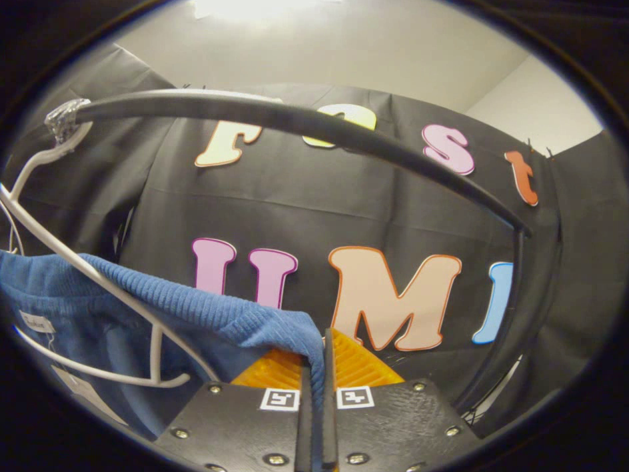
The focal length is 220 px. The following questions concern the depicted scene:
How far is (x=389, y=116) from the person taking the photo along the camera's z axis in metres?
0.604

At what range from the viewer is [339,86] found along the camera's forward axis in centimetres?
67.3

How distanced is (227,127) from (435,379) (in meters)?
1.182

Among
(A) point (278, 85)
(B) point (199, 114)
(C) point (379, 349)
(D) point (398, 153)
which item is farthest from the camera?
(A) point (278, 85)

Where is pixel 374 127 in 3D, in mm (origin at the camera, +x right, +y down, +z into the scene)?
(190, -396, 582)

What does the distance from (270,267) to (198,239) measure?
0.235 meters

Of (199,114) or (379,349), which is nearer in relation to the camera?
(199,114)

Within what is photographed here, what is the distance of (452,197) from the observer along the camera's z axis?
518 millimetres

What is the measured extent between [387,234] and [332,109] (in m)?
0.527

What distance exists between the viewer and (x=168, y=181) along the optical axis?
0.586 metres

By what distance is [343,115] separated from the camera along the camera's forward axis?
1.996ft

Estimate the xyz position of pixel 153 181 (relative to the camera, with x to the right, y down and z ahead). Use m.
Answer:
(-0.582, -0.231, 0.582)

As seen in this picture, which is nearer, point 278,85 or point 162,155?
point 162,155

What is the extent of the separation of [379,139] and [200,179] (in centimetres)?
63.5

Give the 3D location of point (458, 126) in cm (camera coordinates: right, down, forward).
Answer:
(56.2, -49.7, 58.6)

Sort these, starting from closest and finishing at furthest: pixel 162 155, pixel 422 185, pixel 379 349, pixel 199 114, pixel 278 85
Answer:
pixel 199 114, pixel 379 349, pixel 422 185, pixel 162 155, pixel 278 85

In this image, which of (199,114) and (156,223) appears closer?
(199,114)

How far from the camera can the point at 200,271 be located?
51.0cm

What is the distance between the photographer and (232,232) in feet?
1.737

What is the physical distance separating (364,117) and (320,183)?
1.096ft

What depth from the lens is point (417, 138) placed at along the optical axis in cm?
57.5

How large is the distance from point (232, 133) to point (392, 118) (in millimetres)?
559

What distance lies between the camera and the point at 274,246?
1.676ft
